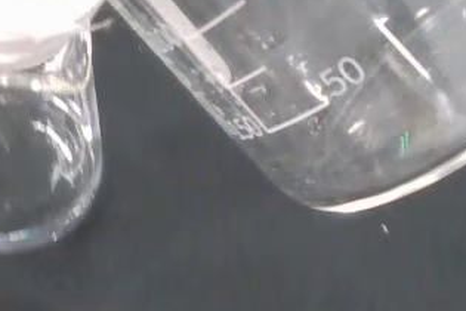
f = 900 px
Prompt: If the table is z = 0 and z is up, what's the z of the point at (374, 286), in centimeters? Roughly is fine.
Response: 0 centimeters.

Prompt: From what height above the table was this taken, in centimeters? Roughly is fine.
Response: 26 centimeters.

